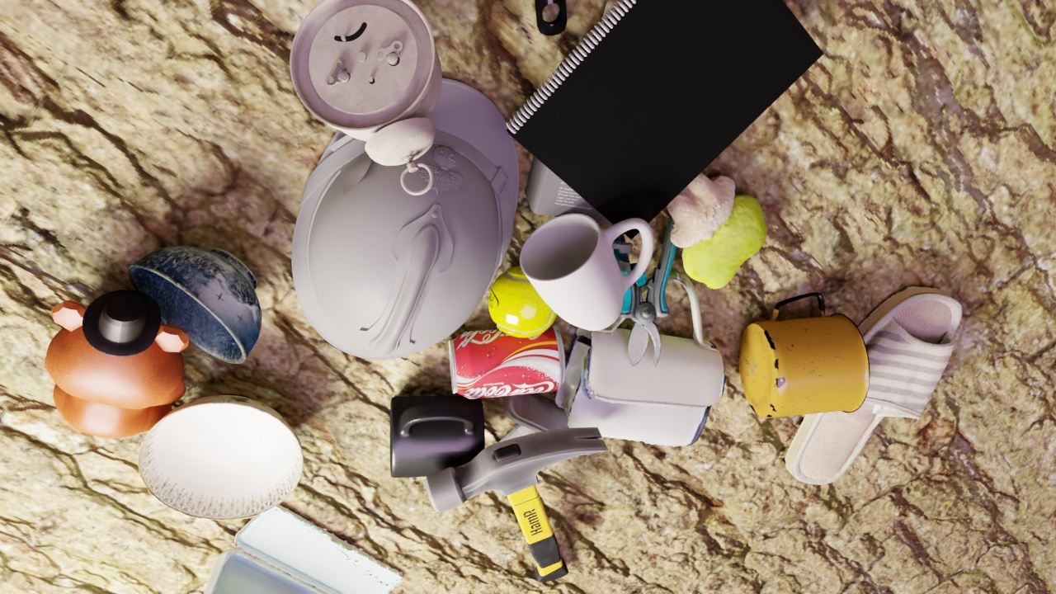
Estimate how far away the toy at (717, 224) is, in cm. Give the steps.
Edge pixels: (754, 197), (685, 273)
True size ≈ 9.3 cm
Size in pixels = √((754 − 685)² + (273 − 197)²) = 103 px
Focal length ≈ 760 px
Distance = focal length × true size ÷ size in pixels = 760 × 9.3 ÷ 103 = 68.6 cm
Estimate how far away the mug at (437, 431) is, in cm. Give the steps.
Edge pixels: (390, 436), (484, 436)
True size ≈ 9.1 cm
Size in pixels = 484 − 390 = 94 px
Distance = focal length × true size ÷ size in pixels = 760 × 9.1 ÷ 94 = 73.6 cm
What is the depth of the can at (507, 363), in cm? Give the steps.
Edge pixels: (450, 366), (564, 360)
True size ≈ 10.9 cm
Size in pixels = √((564 − 450)² + (366 − 360)²) = 114 px
Distance = focal length × true size ÷ size in pixels = 760 × 10.9 ÷ 114 = 72.7 cm
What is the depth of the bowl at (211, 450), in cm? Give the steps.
Edge pixels: (138, 458), (303, 458)
True size ≈ 15.6 cm
Size in pixels = 303 − 138 = 165 px
Distance = focal length × true size ÷ size in pixels = 760 × 15.6 ÷ 165 = 71.9 cm
